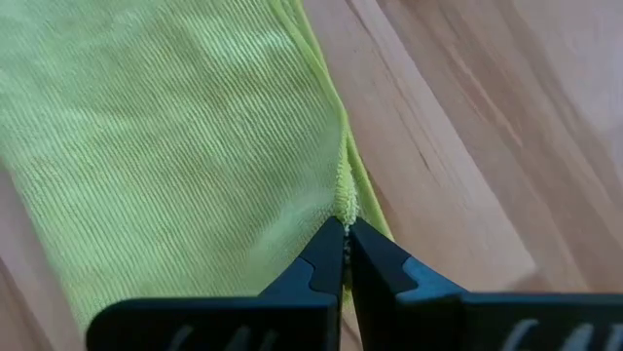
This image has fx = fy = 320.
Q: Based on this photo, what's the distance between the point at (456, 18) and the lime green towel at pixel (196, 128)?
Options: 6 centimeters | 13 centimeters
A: 13 centimeters
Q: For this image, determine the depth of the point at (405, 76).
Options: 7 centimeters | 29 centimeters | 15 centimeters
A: 15 centimeters
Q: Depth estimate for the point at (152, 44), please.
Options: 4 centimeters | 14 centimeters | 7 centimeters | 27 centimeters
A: 14 centimeters
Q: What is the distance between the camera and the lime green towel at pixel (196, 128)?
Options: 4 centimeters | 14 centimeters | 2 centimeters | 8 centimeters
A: 14 centimeters
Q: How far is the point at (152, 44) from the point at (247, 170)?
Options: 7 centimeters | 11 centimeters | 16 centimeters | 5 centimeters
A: 7 centimeters
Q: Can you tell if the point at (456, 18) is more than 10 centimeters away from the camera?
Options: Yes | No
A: Yes
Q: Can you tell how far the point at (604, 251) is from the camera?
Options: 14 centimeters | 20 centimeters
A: 14 centimeters
